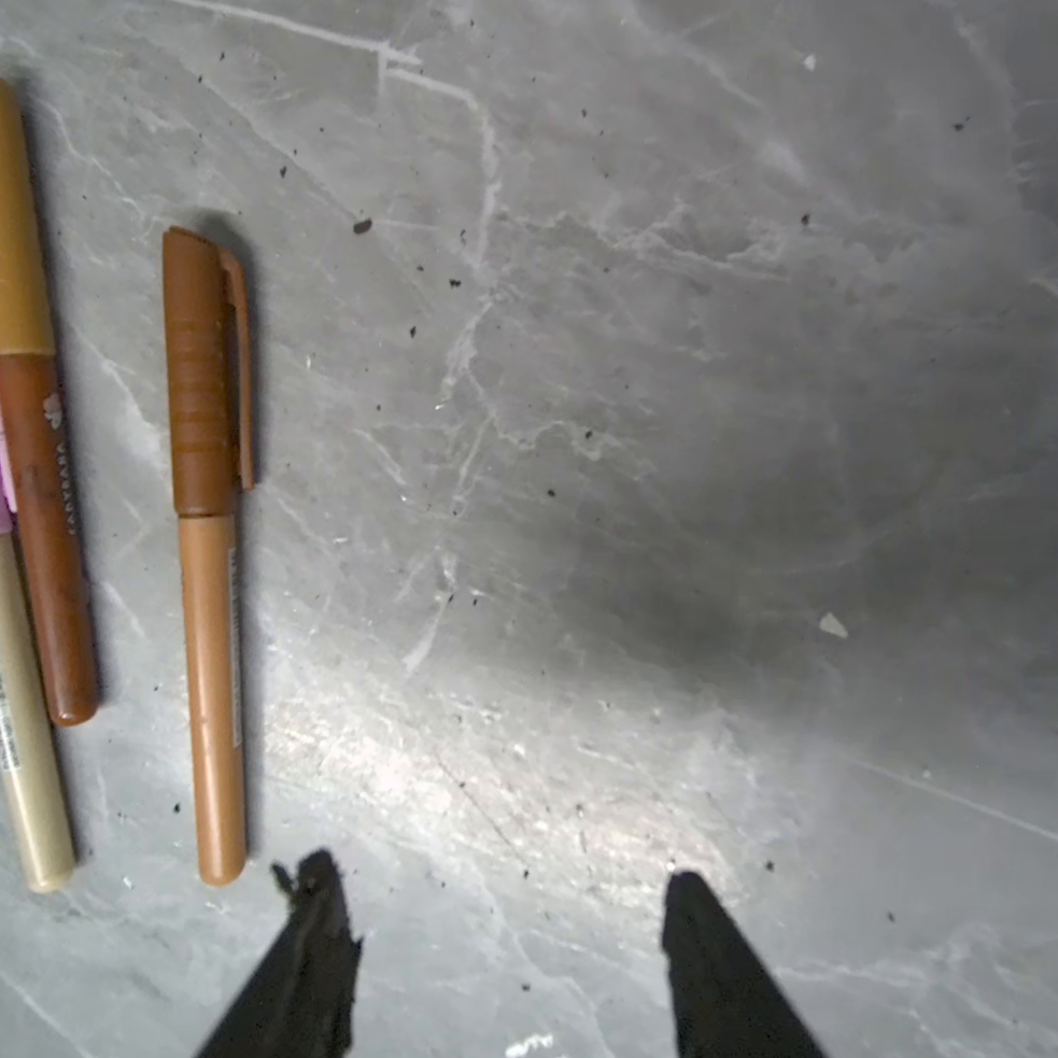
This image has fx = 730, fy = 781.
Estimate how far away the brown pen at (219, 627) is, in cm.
15.2
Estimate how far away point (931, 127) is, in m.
0.15
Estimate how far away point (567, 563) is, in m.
0.16
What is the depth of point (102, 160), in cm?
16.7
